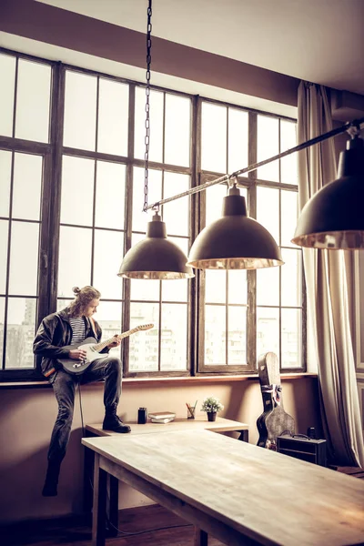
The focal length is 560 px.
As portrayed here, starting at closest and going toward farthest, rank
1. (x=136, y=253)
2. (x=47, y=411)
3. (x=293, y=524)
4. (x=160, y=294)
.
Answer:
(x=293, y=524) < (x=136, y=253) < (x=47, y=411) < (x=160, y=294)

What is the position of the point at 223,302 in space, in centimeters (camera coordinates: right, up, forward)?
(41, -29, 555)

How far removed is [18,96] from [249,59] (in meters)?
2.07

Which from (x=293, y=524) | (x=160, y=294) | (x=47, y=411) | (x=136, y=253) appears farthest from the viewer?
(x=160, y=294)

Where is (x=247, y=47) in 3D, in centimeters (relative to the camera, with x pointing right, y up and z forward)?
(57, 196, 489)

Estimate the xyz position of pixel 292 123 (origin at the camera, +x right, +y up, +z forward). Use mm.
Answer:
(1216, 1646, 6191)

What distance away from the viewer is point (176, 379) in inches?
196

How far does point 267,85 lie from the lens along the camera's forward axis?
5.66 m

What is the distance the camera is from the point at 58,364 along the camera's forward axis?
4.29 metres

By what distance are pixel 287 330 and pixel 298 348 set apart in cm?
25

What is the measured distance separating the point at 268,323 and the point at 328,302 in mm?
663

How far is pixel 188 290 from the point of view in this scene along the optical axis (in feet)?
17.6

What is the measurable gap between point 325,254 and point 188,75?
2.18 m

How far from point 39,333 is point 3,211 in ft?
3.48

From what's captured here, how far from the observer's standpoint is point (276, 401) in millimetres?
5199

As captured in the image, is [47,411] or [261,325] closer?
[47,411]

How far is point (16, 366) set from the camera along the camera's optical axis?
450 cm

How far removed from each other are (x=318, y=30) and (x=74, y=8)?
1.98m

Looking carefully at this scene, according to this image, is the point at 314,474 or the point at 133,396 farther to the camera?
the point at 133,396

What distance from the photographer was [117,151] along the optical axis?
5.13 meters

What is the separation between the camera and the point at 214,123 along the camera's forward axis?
567 centimetres

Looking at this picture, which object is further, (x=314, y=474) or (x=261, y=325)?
(x=261, y=325)

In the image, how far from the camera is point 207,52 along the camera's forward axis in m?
5.31
